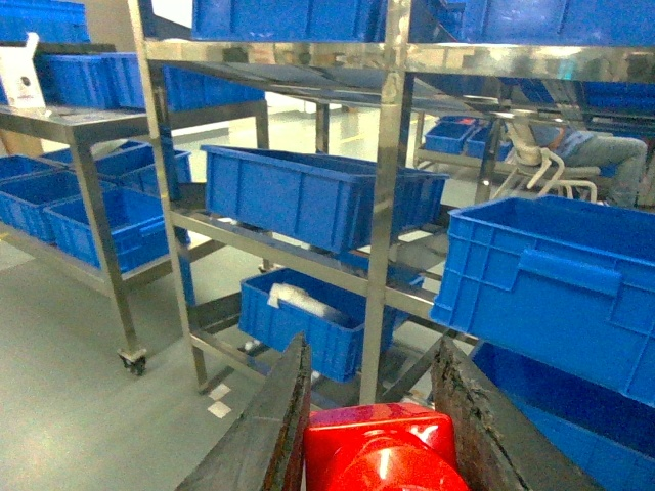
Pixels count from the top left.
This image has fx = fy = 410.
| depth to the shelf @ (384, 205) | 72 centimeters |
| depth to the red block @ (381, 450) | 7 centimeters |
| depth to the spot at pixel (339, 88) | 98 centimeters |
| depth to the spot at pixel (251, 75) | 99 centimeters |
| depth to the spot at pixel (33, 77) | 147 centimeters |
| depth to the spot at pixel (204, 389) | 141 centimeters |
